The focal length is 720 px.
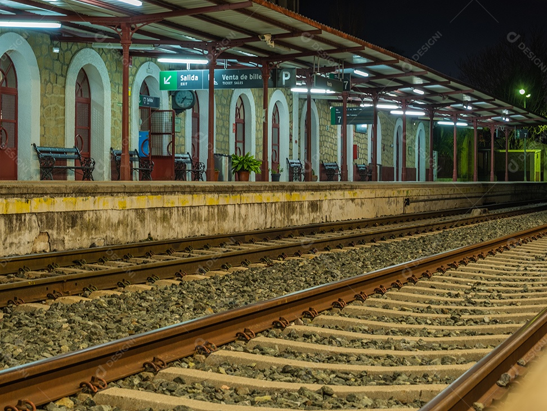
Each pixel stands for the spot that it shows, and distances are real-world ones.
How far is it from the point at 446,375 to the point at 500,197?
1103 inches

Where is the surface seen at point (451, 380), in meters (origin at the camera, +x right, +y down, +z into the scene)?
(1.02, 1.00, 4.11)

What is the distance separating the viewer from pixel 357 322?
564 cm

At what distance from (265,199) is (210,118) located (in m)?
3.81

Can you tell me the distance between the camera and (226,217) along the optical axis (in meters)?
13.1

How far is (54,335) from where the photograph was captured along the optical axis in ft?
16.5

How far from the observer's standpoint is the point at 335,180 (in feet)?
101

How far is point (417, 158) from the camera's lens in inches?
1601

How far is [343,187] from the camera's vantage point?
1708cm

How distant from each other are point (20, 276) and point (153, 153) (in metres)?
10.8

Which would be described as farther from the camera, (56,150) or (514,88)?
(514,88)

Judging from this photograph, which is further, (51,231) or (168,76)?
(168,76)

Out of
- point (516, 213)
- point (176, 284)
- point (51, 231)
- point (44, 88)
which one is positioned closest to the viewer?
point (176, 284)

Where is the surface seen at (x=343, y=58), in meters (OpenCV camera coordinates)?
(1.83, -3.87, 18.95)

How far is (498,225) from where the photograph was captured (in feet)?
54.8

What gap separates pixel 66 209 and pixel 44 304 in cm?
378

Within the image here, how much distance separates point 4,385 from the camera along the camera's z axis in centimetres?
340

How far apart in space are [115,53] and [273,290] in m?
12.9

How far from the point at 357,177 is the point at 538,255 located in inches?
849

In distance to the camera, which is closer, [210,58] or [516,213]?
[210,58]

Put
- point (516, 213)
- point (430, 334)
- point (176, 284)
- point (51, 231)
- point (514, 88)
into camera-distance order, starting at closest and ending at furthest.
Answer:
point (430, 334)
point (176, 284)
point (51, 231)
point (516, 213)
point (514, 88)

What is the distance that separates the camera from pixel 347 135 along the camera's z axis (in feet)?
103

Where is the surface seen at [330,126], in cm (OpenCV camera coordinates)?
(242, -340, 3081)
